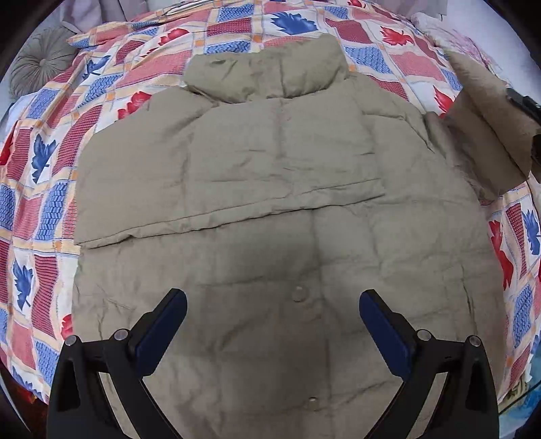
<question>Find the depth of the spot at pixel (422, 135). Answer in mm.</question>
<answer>Looks like 202 millimetres.</answer>
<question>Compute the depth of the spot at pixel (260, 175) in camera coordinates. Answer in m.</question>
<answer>0.182 metres from the camera.</answer>
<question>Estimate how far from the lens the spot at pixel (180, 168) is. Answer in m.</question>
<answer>Roughly 0.181 metres from the viewpoint.</answer>
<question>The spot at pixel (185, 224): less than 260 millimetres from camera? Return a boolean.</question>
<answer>true</answer>
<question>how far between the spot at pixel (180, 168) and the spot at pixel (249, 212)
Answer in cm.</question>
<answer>Just about 8.2 centimetres.</answer>
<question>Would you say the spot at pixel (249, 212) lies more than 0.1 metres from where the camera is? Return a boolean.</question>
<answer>true</answer>
